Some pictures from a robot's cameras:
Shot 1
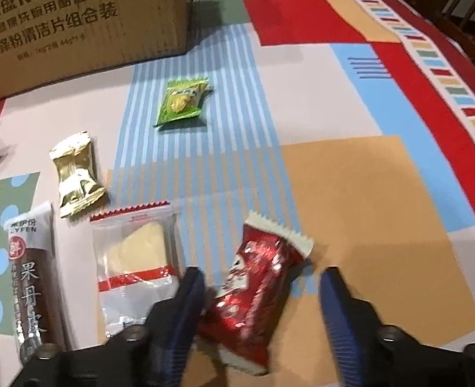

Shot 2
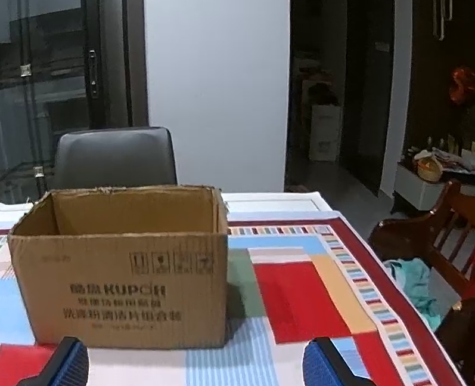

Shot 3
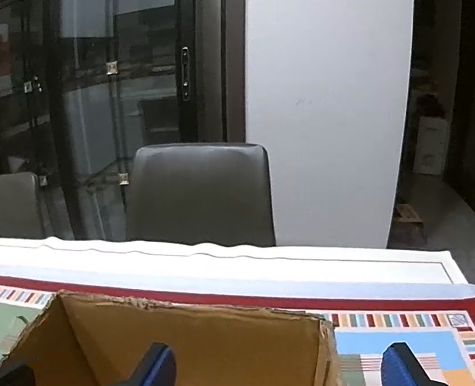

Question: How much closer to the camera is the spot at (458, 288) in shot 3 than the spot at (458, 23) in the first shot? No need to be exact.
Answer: 1.14 metres

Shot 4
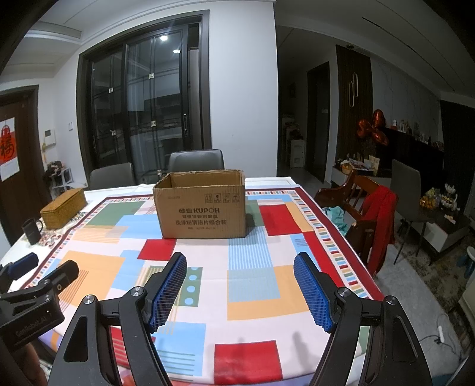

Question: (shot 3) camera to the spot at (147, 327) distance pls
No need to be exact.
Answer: 0.27 metres

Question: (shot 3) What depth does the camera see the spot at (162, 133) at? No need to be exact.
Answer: 1.50 metres

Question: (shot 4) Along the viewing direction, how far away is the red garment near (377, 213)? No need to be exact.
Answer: 0.61 metres

